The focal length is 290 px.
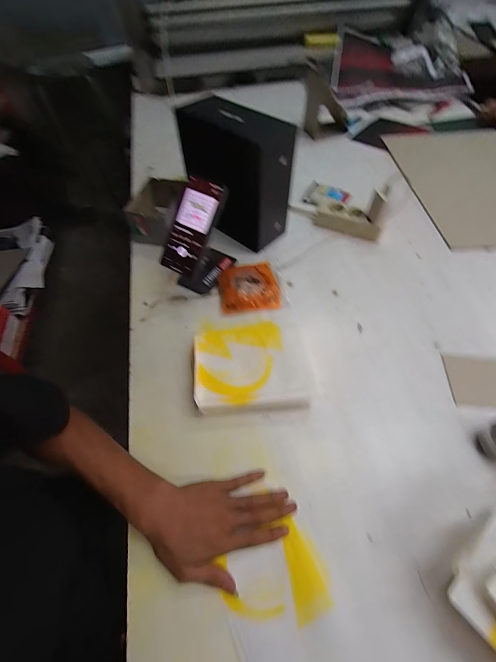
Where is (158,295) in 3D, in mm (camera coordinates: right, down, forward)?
(-188, -74, 616)

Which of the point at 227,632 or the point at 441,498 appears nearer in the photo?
the point at 227,632

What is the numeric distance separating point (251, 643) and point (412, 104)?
5.040 feet

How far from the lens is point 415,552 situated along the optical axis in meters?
0.359

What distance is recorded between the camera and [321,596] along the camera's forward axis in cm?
33.5

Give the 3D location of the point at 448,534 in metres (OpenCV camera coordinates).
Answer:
(0.252, 0.256, 0.367)

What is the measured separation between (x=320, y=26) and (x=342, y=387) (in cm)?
141.7

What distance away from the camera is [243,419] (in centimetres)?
46.3

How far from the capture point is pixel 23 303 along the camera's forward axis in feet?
4.518

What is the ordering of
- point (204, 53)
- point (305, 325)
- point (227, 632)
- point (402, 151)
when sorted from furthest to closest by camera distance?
1. point (204, 53)
2. point (402, 151)
3. point (305, 325)
4. point (227, 632)

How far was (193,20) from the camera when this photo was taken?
110.7cm

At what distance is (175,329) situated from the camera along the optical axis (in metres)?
0.565

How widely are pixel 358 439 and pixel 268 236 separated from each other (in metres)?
0.485

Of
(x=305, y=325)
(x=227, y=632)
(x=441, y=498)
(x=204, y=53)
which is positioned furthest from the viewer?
(x=204, y=53)

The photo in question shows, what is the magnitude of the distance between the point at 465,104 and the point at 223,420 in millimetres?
1445

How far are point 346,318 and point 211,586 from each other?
462 mm

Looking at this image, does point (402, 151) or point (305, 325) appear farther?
point (402, 151)

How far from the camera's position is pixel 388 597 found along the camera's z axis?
0.341m

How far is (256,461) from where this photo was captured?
1.397ft

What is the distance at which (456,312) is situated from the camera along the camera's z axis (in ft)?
1.873

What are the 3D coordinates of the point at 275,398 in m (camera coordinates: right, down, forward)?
(0.042, 0.104, 0.447)

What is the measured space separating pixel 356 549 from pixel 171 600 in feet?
0.759

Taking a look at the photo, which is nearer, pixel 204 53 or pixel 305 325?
pixel 305 325
